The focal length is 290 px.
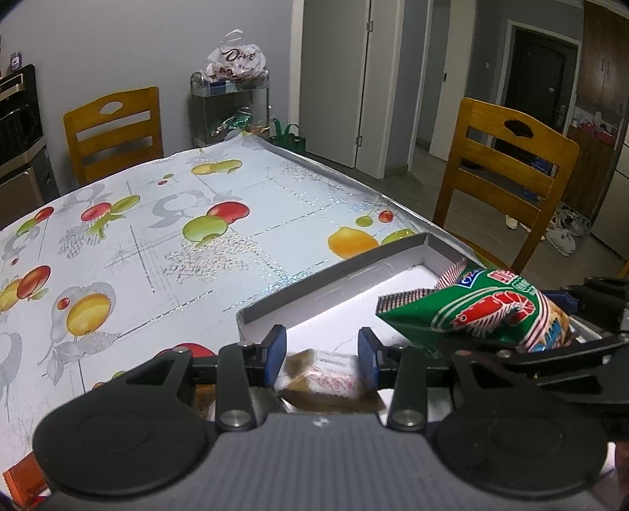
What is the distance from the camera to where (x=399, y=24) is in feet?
5.06

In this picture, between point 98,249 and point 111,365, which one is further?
point 98,249

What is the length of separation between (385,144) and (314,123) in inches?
29.93

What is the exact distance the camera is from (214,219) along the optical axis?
1.083ft

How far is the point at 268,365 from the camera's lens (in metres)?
0.11

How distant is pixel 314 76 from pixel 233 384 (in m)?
2.76

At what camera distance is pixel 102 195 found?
385mm

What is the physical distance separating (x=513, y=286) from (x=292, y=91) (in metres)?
1.66

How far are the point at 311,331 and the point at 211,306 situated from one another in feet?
0.29

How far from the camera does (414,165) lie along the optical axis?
105.82 inches

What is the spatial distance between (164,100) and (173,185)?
100.8 centimetres

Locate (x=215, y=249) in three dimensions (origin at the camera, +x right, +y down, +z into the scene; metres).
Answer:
(-0.108, -0.014, 0.287)

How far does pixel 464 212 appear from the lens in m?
2.02

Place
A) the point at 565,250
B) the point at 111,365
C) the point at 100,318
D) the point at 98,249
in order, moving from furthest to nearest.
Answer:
the point at 565,250, the point at 98,249, the point at 100,318, the point at 111,365

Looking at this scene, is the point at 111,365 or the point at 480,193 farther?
the point at 480,193

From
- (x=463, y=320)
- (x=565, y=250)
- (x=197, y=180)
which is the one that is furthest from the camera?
(x=565, y=250)

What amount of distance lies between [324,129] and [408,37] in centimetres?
115.9

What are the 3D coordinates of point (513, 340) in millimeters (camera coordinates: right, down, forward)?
(101, 41, 125)

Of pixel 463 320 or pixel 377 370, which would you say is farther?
pixel 463 320

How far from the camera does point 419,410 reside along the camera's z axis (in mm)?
61

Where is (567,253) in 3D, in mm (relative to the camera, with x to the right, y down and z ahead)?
(1910, -72, 1660)

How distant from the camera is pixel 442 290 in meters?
0.16

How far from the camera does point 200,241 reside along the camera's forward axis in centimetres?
29.7
